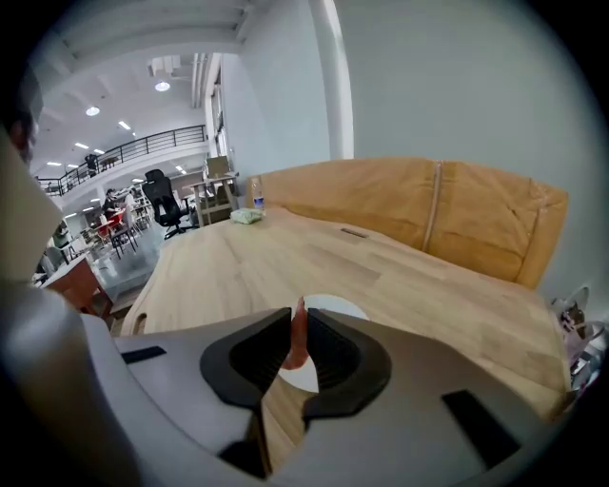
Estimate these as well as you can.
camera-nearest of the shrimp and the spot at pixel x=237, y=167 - The shrimp.
